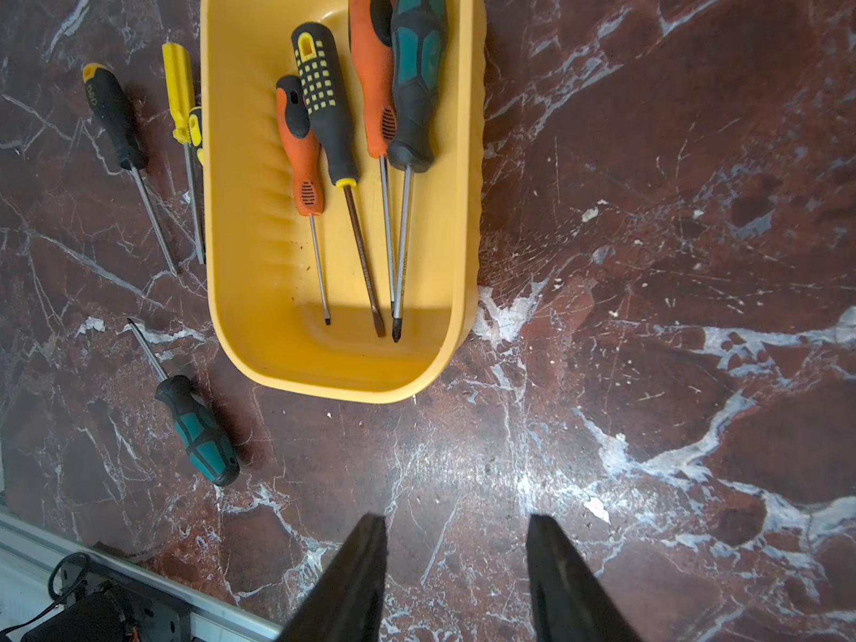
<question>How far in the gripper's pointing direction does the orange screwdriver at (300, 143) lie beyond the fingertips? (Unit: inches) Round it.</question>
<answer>8 inches more.</answer>
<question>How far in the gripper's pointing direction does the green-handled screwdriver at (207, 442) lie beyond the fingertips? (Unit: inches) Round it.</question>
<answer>6 inches more.</answer>
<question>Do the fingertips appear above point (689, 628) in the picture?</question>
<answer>Yes.</answer>
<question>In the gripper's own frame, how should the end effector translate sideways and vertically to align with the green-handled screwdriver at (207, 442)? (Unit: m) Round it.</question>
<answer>The alignment correction needed for the green-handled screwdriver at (207, 442) in the end effector's frame is 0.20 metres to the left and 0.12 metres down.</answer>
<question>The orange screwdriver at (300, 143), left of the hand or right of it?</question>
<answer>Left, I think.</answer>
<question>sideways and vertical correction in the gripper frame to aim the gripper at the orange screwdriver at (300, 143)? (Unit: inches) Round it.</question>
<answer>In the tool frame, pointing the fingers straight at the orange screwdriver at (300, 143) calls for a shift of 4 inches to the left and 3 inches up.</answer>
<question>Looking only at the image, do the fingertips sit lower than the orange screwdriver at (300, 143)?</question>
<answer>Yes.</answer>
